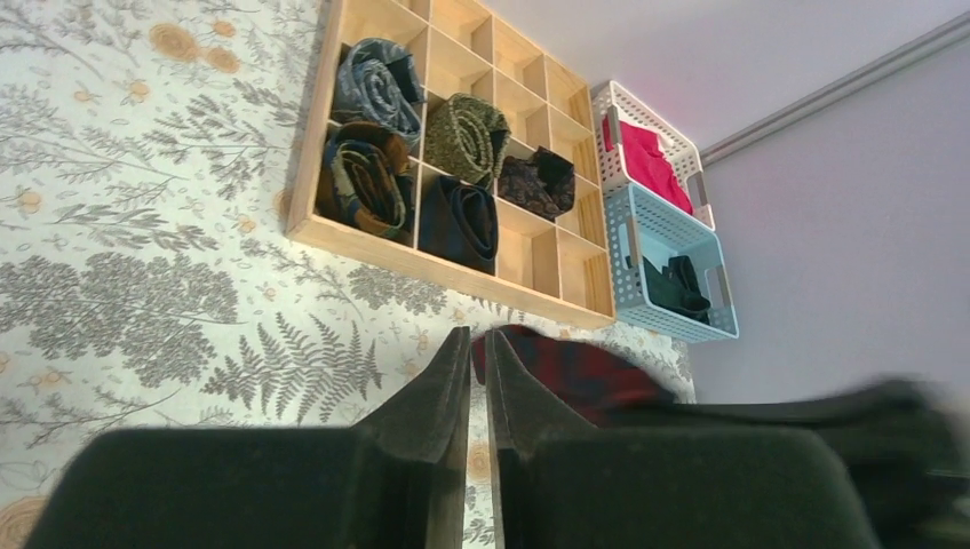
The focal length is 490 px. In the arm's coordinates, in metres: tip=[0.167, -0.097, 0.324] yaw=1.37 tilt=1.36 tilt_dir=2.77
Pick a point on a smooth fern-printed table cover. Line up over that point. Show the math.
Smooth fern-printed table cover: pixel (187, 323)
Where the gripper would land: (226, 438)
Gap right in the picture ≈ -0.047 m
Gap up in the picture ≈ 0.084 m
Picture right, in the arm's axes = (cos(yaw), sin(yaw)) = (cos(1.37), sin(1.37)) = (0.199, 0.980)
Picture up, in the arm's axes = (-sin(yaw), cos(yaw)) = (-0.980, 0.199)
Move = gap right * picture right + gap up * picture up = -0.047 * (0.199, 0.980) + 0.084 * (-0.980, 0.199) = (-0.092, -0.029) m
Goal = tip + move = (0.167, -0.097) + (-0.092, -0.029) = (0.075, -0.126) m
Distance to move = sqrt((-0.092)^2 + (-0.029)^2) = 0.096 m
Already lined up (within 0.02 m)? 0.096 >= 0.02, so no
